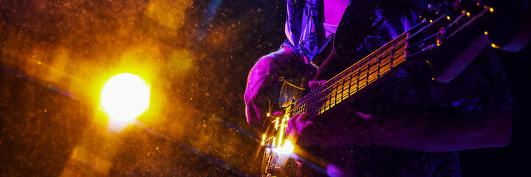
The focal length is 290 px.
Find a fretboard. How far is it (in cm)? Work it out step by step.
Position in the image: (354, 78)
Endpoints: (292, 113), (406, 46)
Size in the image = sqrt((406 - 292)^2 + (113 - 46)^2) = 132 px
Physical size ≈ 36.0 cm
Depth = focal length * physical size / size in the image = 290 * 36.0 / 132 = 79.1 cm
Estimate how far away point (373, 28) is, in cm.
91.3
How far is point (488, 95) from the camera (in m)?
0.61
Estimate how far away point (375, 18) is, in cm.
92.4
